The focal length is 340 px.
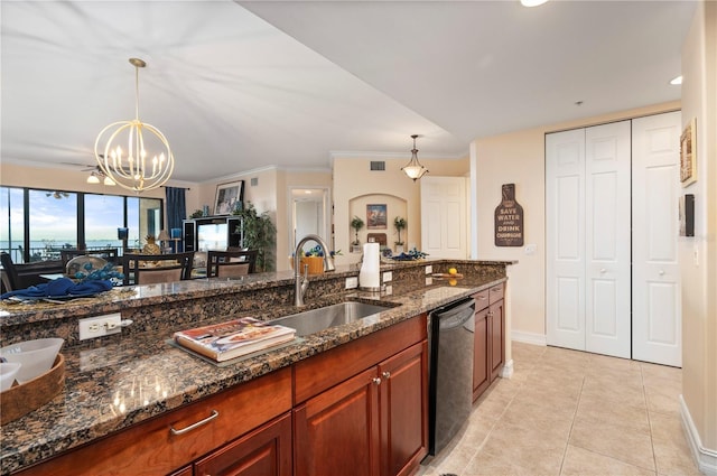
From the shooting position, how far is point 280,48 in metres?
2.58

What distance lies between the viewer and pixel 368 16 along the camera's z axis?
6.42 feet

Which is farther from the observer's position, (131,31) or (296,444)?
(131,31)

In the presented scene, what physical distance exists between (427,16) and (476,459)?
258 centimetres

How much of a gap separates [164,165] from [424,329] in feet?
21.1

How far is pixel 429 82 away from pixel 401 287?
1690 millimetres

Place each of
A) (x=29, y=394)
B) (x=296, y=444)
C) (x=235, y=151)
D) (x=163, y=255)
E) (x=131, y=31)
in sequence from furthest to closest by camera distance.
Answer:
(x=235, y=151)
(x=163, y=255)
(x=131, y=31)
(x=296, y=444)
(x=29, y=394)

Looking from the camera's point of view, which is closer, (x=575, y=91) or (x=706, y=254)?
(x=706, y=254)

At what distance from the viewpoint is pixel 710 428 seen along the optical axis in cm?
182

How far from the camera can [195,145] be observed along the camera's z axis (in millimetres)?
5289

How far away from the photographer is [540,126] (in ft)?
12.8

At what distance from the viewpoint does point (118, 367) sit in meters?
1.00

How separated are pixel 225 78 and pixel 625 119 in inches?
154

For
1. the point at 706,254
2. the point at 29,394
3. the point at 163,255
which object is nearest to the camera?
the point at 29,394

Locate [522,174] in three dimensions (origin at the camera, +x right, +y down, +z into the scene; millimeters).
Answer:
(1944, -756, 4039)

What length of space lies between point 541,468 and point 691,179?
188 centimetres

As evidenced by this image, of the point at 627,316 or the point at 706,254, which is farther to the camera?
the point at 627,316

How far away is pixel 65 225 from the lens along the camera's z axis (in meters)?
6.77

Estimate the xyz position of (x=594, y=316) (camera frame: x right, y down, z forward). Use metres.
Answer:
(2.51, 0.83, 3.63)

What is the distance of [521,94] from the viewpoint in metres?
3.05

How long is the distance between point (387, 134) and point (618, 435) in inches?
157

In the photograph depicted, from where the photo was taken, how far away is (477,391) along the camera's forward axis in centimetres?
251

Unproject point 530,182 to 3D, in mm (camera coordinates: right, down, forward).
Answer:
(2013, -656, 3992)
